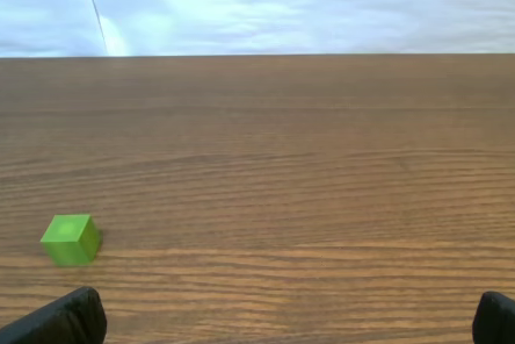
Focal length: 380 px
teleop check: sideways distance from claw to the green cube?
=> 15.5 cm left.
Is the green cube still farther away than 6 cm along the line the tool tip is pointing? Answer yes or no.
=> Yes.
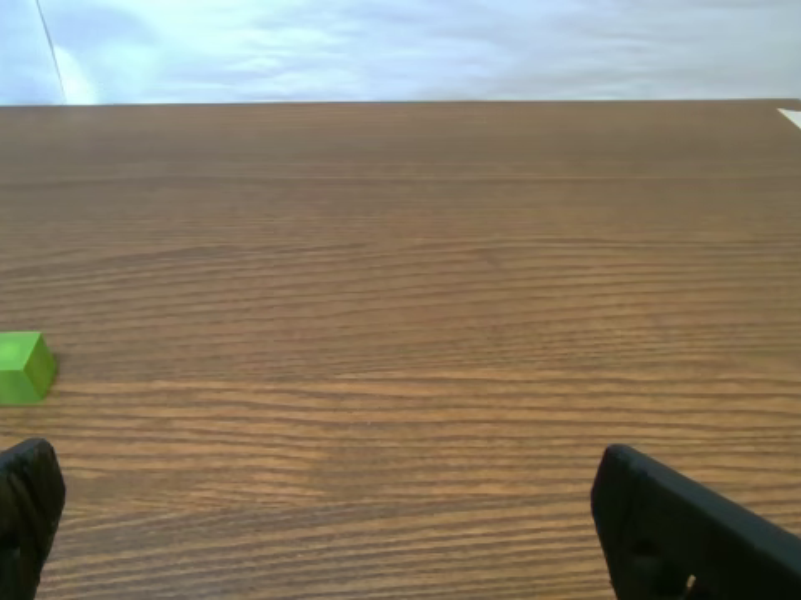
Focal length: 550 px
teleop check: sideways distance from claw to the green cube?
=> 15.5 cm left.
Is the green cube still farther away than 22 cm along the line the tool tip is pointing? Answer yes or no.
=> No.
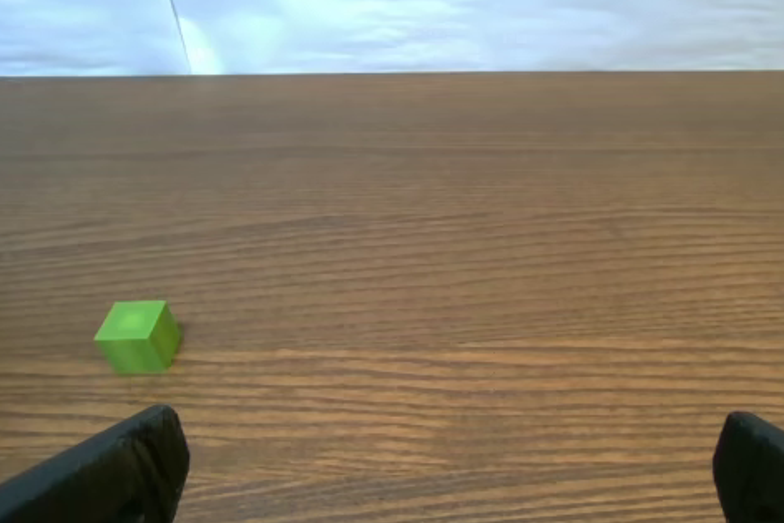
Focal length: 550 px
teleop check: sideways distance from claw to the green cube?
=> 15.5 cm left.
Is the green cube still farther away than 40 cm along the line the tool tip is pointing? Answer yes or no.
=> No.
